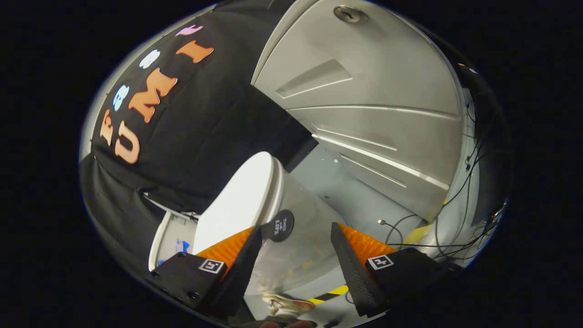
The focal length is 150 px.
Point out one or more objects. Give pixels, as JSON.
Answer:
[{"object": "round black sticker", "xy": [278, 225]}, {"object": "bowl", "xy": [305, 245]}]

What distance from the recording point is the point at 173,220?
1.470 ft
